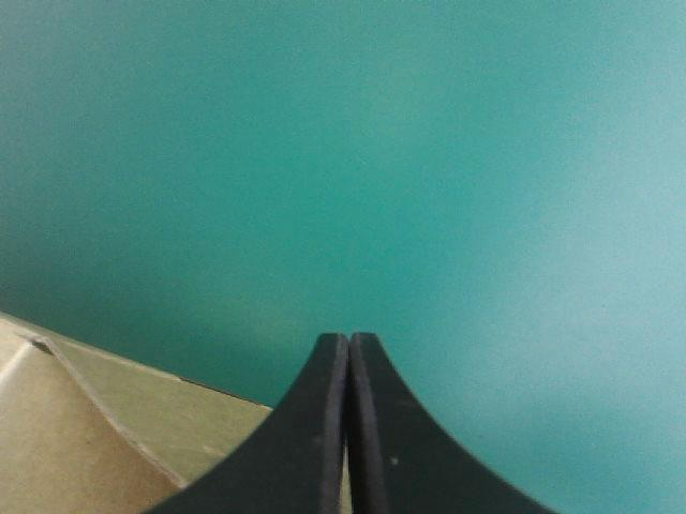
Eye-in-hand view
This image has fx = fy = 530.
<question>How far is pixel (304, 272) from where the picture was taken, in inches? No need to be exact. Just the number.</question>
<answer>13</answer>
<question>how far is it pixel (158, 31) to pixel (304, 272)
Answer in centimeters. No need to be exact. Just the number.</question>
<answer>23</answer>
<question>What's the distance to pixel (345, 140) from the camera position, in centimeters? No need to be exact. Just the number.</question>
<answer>36</answer>
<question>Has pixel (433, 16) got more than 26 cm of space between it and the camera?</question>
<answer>yes</answer>
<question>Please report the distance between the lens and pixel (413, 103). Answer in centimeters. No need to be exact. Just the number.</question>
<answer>34</answer>
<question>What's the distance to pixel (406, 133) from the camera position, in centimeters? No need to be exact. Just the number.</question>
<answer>34</answer>
